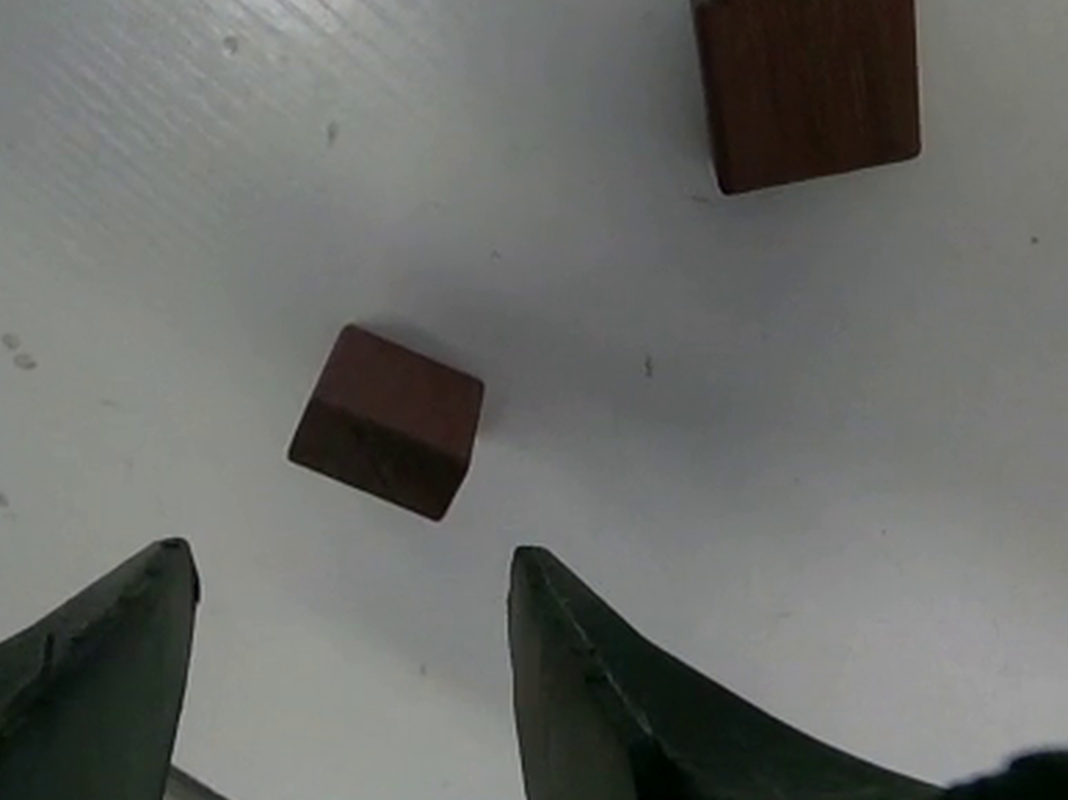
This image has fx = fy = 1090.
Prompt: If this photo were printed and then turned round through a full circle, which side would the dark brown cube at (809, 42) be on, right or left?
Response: right

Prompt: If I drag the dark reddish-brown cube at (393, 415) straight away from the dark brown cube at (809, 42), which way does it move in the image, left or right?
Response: left

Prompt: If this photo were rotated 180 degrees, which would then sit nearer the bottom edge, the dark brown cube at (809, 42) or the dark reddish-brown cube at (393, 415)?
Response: the dark brown cube

